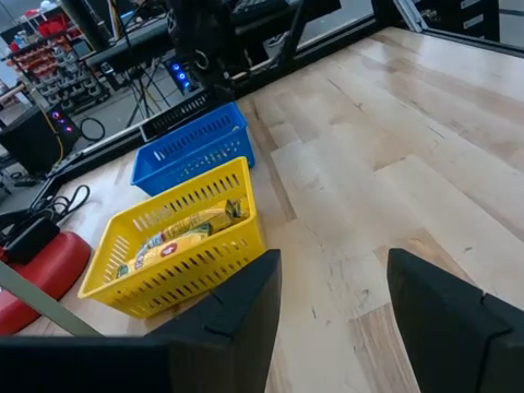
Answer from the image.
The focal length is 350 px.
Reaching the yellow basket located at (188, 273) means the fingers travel 4.1 inches to the left, 3.9 inches down and 6.0 inches forward.
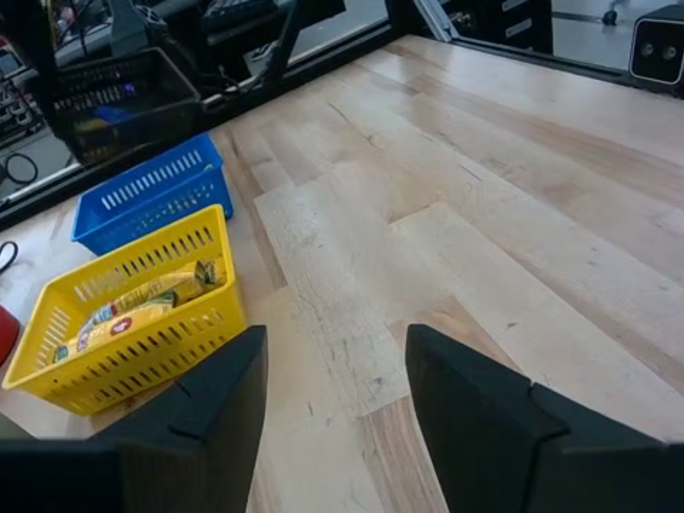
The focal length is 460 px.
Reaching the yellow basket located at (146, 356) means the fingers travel 4.1 inches to the left, 3.9 inches down and 6.0 inches forward.
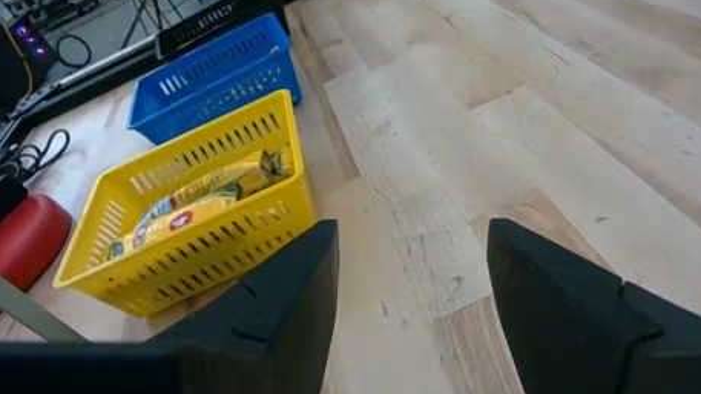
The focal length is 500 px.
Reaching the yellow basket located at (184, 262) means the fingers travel 4.7 inches to the left, 4.1 inches down and 5.9 inches forward.
